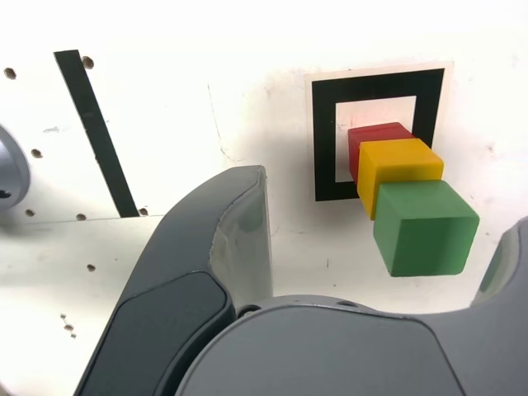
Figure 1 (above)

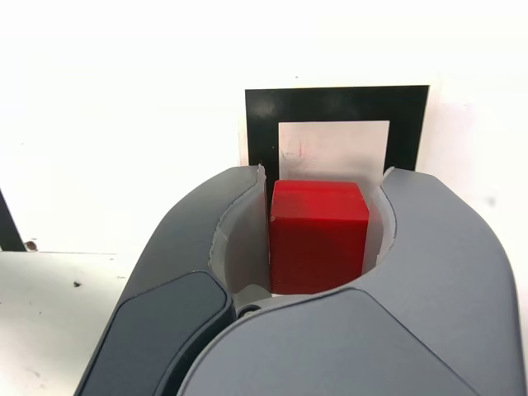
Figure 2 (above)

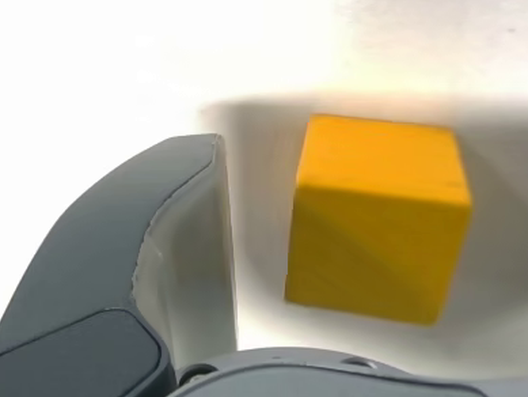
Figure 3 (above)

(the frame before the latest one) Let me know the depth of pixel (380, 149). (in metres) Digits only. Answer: 0.184
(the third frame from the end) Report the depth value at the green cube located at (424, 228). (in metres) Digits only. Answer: 0.162
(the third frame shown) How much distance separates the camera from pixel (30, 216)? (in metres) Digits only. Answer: 0.204
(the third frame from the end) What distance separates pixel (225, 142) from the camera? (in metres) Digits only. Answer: 0.270
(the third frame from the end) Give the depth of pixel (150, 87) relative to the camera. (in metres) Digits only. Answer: 0.250
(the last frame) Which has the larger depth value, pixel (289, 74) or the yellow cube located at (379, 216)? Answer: pixel (289, 74)
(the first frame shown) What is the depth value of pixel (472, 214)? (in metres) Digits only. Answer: 0.158
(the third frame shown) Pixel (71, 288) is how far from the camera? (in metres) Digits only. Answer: 0.079
